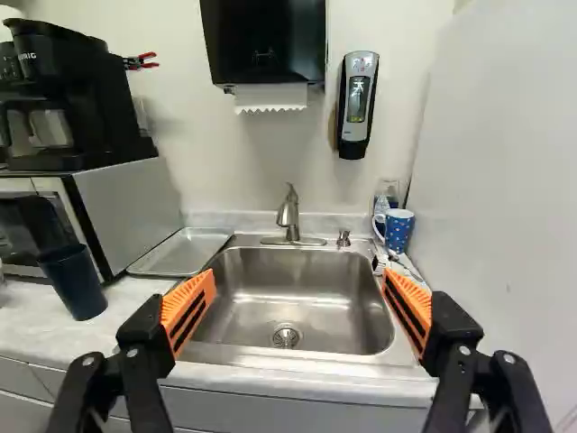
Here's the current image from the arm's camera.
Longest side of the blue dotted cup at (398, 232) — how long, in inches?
Somewhere around 6.0 inches.
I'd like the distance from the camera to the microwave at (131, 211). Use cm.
About 65.6 centimetres.
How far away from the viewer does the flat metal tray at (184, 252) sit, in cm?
78.5 centimetres.
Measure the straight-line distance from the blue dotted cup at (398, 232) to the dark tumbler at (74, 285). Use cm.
Around 87.8 centimetres, point to point.
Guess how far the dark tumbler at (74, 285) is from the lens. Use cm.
Somewhere near 46.5 centimetres.
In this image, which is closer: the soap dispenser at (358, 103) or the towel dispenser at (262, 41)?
The towel dispenser.
